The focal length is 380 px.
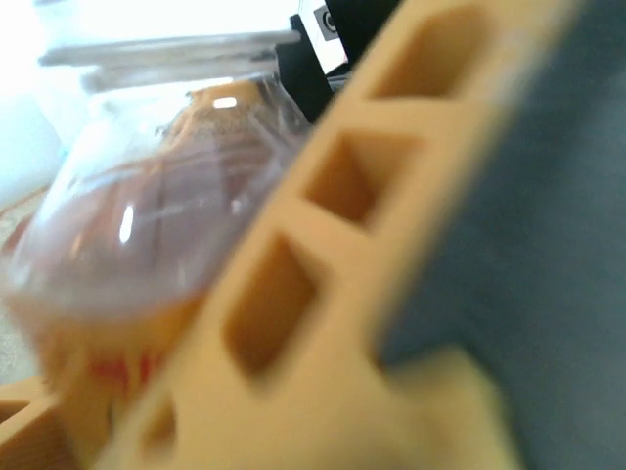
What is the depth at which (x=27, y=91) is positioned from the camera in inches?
21.85

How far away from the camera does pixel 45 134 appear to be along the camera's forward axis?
0.599m
